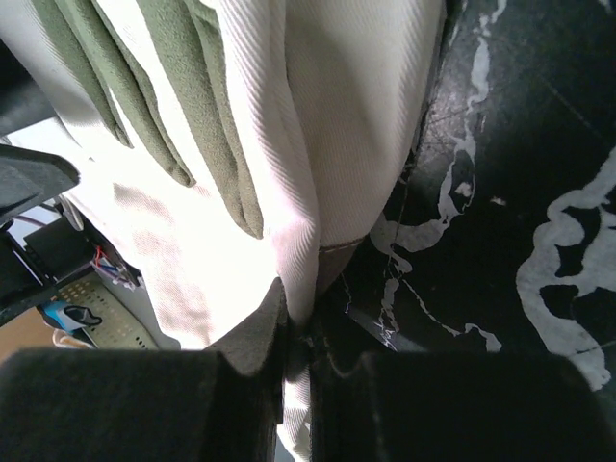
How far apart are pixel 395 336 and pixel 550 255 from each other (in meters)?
0.068

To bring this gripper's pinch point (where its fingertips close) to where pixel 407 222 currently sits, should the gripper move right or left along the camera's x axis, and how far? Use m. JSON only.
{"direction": "right", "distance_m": 0.028}

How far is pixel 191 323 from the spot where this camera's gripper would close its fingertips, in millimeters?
76

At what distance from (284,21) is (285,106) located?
0.048ft

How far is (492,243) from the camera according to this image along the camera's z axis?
83mm

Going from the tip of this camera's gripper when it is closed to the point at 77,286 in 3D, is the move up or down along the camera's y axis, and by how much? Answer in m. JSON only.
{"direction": "down", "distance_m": 0.090}

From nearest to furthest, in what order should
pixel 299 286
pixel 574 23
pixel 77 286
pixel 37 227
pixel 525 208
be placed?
pixel 574 23, pixel 525 208, pixel 299 286, pixel 37 227, pixel 77 286

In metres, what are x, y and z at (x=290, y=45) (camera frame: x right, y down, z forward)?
(-0.004, -0.036, 0.071)

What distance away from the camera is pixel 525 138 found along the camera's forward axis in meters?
0.066

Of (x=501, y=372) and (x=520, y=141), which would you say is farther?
(x=520, y=141)

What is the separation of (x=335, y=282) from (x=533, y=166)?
85mm

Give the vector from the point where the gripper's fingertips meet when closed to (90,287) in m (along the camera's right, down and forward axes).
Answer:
(-0.459, 0.091, 0.644)

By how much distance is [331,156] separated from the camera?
84 millimetres

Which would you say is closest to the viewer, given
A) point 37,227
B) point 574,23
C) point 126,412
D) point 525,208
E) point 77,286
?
point 126,412

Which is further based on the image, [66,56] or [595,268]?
[66,56]

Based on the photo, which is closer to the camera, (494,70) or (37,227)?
(494,70)

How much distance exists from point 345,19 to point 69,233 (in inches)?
18.26

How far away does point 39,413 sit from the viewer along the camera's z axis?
3.0 cm

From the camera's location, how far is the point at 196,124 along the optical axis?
94 mm

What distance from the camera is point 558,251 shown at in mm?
73

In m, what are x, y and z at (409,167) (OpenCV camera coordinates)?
(0.023, -0.015, 0.087)

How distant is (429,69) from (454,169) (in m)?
0.021

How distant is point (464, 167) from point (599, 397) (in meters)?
0.064

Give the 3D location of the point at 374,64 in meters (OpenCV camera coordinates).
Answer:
(0.012, -0.032, 0.071)

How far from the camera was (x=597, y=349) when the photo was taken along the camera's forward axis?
80 mm

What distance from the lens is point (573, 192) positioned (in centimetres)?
6.5

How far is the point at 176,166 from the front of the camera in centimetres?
12.1
